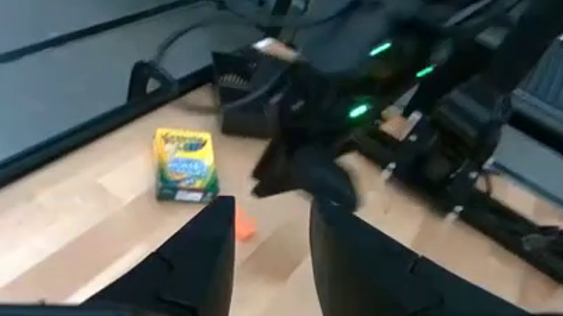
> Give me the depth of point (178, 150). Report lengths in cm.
56.0 cm
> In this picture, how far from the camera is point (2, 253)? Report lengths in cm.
40.7 cm
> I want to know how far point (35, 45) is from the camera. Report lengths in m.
2.022 m
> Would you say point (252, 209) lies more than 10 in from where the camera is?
Yes
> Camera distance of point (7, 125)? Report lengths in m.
1.610 m
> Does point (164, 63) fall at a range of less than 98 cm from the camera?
No
